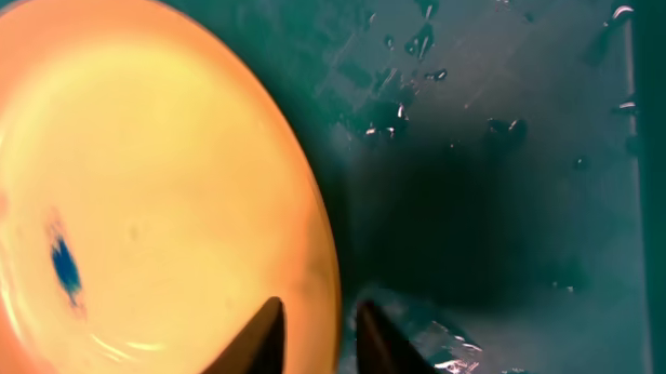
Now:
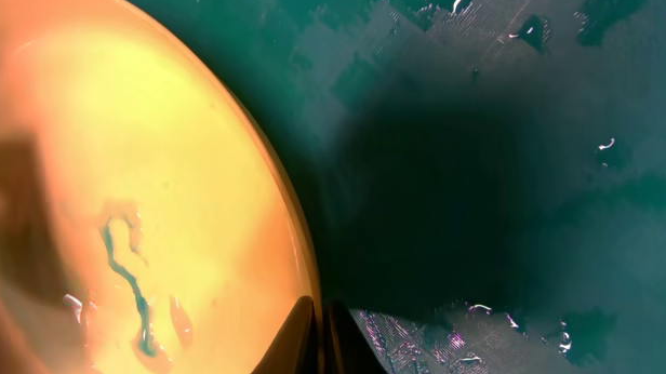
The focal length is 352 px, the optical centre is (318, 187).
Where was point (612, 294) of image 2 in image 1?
[536, 356]
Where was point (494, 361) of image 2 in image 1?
out of view
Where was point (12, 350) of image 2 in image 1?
out of view
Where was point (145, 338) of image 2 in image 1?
out of view
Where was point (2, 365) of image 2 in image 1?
out of view
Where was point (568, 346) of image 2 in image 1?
out of view
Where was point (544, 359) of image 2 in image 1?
out of view
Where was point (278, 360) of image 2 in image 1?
on the gripper
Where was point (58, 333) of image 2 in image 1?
out of view
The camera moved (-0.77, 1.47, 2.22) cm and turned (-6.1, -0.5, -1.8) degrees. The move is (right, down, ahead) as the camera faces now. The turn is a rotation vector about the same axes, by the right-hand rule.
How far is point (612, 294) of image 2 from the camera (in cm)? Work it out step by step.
Same point in image 1: (536, 356)
Lens distortion: small
Without the rotation = (536, 356) rotated by (6.1, 0.5, 1.8) degrees = (526, 319)
Disparity in x = 526 - 612 = -86 px
Pixels from centre = 526 - 318 = 208 px
Depth = (focal length × move right - pixels from centre × move ahead) / disparity = (352 × (-0.77) - 208 × 2.22) / (-86) = (-271.04 - 461.76) / (-86) = -732.8 / (-86) = 8.5 cm
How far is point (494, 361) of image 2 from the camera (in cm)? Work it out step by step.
Same point in image 1: out of view, so can't triangulate
Depth ≈ 9.5 cm
